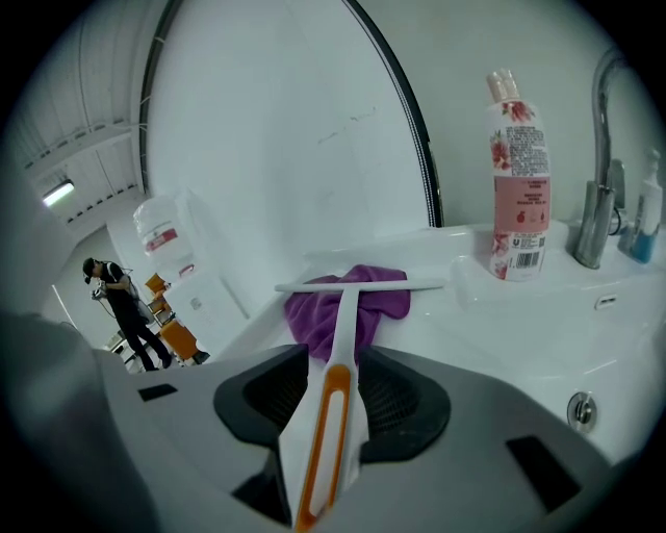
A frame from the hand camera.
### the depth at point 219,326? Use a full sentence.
Measured from the camera, point 219,326 is 0.773 m away.

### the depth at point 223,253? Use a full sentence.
Measured from the camera, point 223,253 is 0.679 m away.

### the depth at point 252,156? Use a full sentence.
Measured from the camera, point 252,156 is 0.304 m away.

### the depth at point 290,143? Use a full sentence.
Measured from the camera, point 290,143 is 0.246 m away.

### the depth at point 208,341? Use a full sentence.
Measured from the camera, point 208,341 is 0.710 m away.

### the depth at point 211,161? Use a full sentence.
Measured from the camera, point 211,161 is 0.388 m away.

